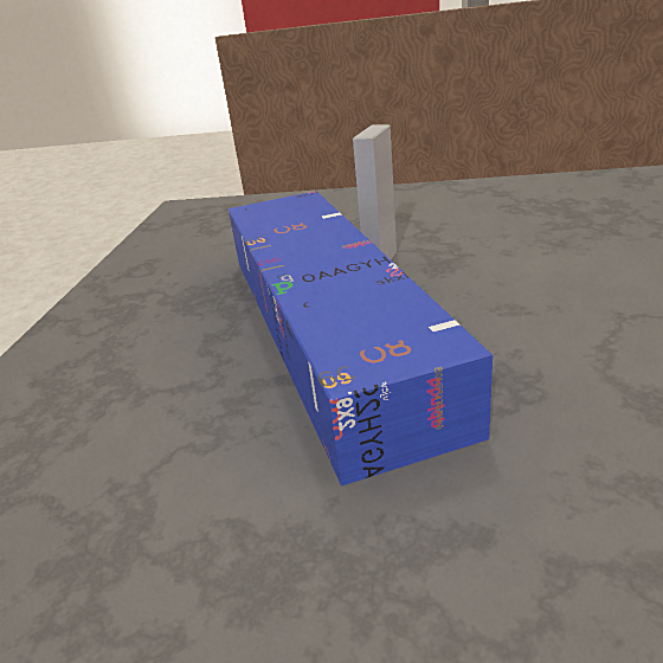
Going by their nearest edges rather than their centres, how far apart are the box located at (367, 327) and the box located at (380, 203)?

about 1.0 centimetres

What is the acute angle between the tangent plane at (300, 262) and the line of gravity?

about 90°

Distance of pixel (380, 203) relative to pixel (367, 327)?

about 13.0 centimetres

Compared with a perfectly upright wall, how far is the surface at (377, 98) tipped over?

about 0°

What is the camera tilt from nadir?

about 59°

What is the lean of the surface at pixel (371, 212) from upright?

about 0°

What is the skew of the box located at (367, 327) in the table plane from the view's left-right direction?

about 72°

